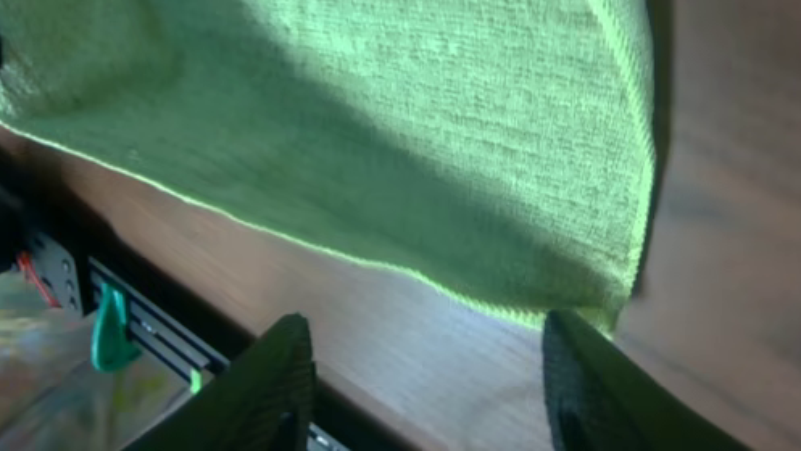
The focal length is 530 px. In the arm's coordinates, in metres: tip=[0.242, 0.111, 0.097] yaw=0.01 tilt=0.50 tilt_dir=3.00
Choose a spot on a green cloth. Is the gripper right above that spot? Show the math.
Green cloth: at (337, 49)
Spot straight below the gripper: (565, 166)
Gap right in the image ≈ -0.096 m
Gap up in the image ≈ 0.033 m
Image right, in the arm's axes = (cos(yaw), sin(yaw)) = (cos(0.01), sin(0.01)) = (1.000, 0.010)
Image up, in the arm's axes = (-sin(yaw), cos(yaw)) = (-0.010, 1.000)
Move = gap right · image right + gap up · image up = -0.096 · (1.000, 0.010) + 0.033 · (-0.010, 1.000) = (-0.096, 0.032) m
Goal = tip + move = (0.242, 0.111) + (-0.096, 0.032) = (0.146, 0.143) m
Distance to move = √((-0.096)² + 0.032²) = 0.101 m
Lined up (within 0.02 m)? 0.101 ≥ 0.02, so no
